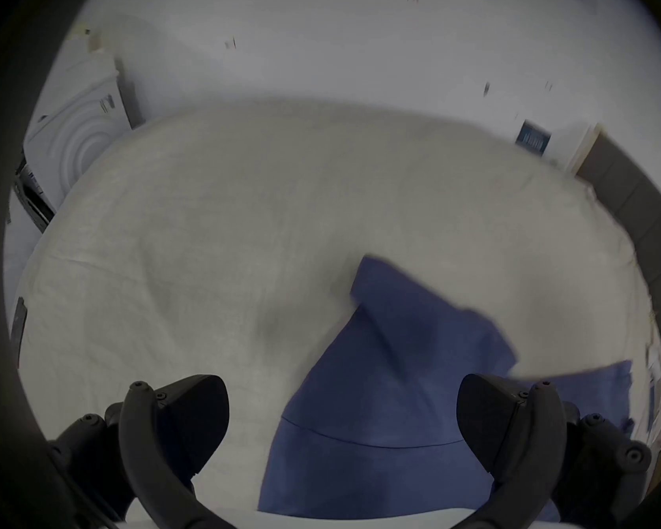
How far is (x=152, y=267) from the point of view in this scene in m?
0.231

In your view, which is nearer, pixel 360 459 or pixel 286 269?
pixel 360 459

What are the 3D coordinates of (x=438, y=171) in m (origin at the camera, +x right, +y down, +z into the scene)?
(0.200, -0.176, 0.366)

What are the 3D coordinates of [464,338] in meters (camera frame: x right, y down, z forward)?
(0.125, 0.070, 0.177)

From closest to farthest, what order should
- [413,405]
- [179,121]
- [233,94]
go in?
1. [413,405]
2. [179,121]
3. [233,94]

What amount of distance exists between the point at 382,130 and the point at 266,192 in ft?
1.127

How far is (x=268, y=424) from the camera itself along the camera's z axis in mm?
152

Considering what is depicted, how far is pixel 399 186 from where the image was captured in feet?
1.067

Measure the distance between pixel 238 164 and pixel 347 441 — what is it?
0.418m

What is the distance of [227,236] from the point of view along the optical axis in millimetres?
258

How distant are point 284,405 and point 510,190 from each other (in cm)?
55.1

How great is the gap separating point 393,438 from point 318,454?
2.43 inches

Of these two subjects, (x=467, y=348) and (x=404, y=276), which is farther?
(x=404, y=276)

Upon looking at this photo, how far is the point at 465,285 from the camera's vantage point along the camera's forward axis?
229 mm

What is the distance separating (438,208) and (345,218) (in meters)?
0.145

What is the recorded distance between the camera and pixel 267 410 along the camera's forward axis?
159 mm

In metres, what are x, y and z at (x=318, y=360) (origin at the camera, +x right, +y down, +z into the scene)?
(-0.011, 0.083, 0.182)

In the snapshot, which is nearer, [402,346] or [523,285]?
[402,346]

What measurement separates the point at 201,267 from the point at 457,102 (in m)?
0.955

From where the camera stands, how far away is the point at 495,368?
157 mm

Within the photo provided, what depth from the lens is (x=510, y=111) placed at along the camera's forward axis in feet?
1.816

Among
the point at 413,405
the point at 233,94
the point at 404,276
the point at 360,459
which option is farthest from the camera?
the point at 233,94

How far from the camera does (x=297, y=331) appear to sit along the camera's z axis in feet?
0.652
